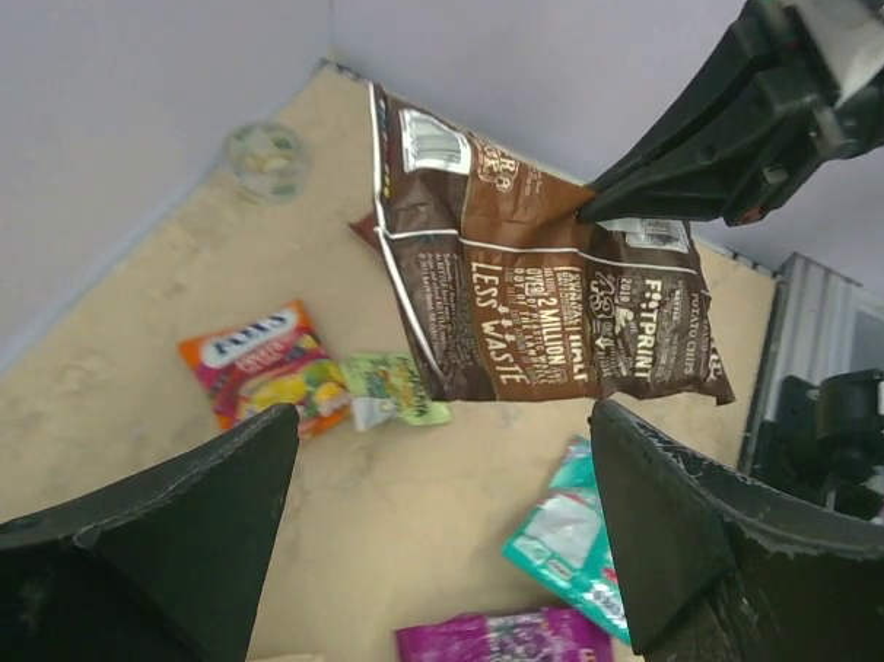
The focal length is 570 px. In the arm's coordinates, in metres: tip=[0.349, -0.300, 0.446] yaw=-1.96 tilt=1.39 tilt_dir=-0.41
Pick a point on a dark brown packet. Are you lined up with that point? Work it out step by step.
Dark brown packet: at (506, 320)
Spot straight below the gripper: (390, 594)
Offset right in the picture ~ 0.041 m
Offset up in the picture ~ 0.092 m
Picture right, in the arm's axes = (cos(yaw), sin(yaw)) = (cos(-1.96), sin(-1.96)) = (-0.379, -0.925)
Picture up, in the arm's axes = (-sin(yaw), cos(yaw)) = (0.925, -0.379)
Move = offset right * picture right + offset up * picture up = 0.041 * (-0.379, -0.925) + 0.092 * (0.925, -0.379) = (0.070, -0.073) m
New position = tip + move = (0.349, -0.300) + (0.070, -0.073) = (0.419, -0.373) m
Length of the move = sqrt(0.070**2 + (-0.073)**2) = 0.101 m
Lined up (within 0.02 m)? 0.101 >= 0.02, so no
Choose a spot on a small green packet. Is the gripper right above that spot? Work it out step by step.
Small green packet: at (384, 381)
Spot straight below the gripper: (390, 594)
Offset right in the picture ~ -0.021 m
Offset up in the picture ~ 0.190 m
Picture right, in the arm's axes = (cos(yaw), sin(yaw)) = (cos(-1.96), sin(-1.96)) = (-0.379, -0.925)
Picture up, in the arm's axes = (-sin(yaw), cos(yaw)) = (0.925, -0.379)
Move = offset right * picture right + offset up * picture up = -0.021 * (-0.379, -0.925) + 0.190 * (0.925, -0.379) = (0.184, -0.053) m
New position = tip + move = (0.349, -0.300) + (0.184, -0.053) = (0.533, -0.353) m
Length of the move = sqrt(0.184**2 + (-0.053)**2) = 0.191 m
Lined up (within 0.02 m)? 0.191 >= 0.02, so no
